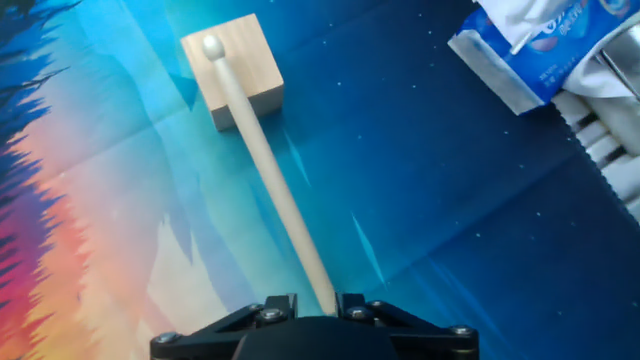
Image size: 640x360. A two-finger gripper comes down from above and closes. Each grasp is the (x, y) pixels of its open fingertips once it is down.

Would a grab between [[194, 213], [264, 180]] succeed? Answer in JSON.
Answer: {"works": false, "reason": "finger_hits_object"}

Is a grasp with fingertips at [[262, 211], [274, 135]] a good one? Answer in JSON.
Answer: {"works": false, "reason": "slips"}

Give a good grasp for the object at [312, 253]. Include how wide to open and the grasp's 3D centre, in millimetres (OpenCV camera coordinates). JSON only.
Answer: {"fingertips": [[250, 190], [293, 170]], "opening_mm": 37, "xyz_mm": [-39, 4, 349]}

